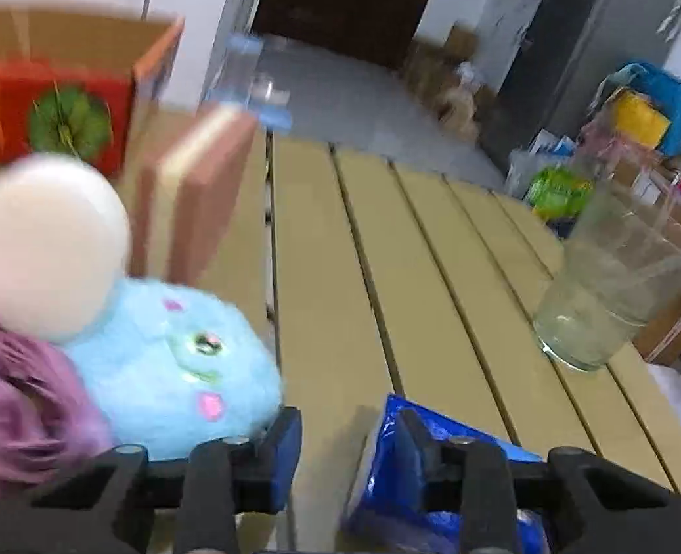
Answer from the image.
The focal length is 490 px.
<question>Which one is farther, camera-wise: the spot at (167, 125) or the spot at (530, 440)?</question>
<answer>spot at (167, 125)</answer>
<question>Tell which is farther away: the spot at (545, 185) or the spot at (14, 436).</question>
<answer>spot at (545, 185)</answer>
<question>What distance separates the spot at (167, 125) from the spot at (469, 38)? Report lengths in m. Just the number.</question>
<answer>3.707</answer>
<question>The spot at (57, 192) or the spot at (469, 38), farther from camera?</question>
<answer>spot at (469, 38)</answer>
<question>the depth at the spot at (318, 1)? Report lengths in m. Just the number.</question>
<answer>3.325</answer>
<question>Please determine how far apart the spot at (14, 436) and the spot at (57, 192) are. Report lengths in m. Just the number.</question>
<answer>0.077</answer>
<question>What distance is there between the spot at (318, 1) and the spot at (545, 185)? Report lengths in m. Just the number.</question>
<answer>2.447</answer>
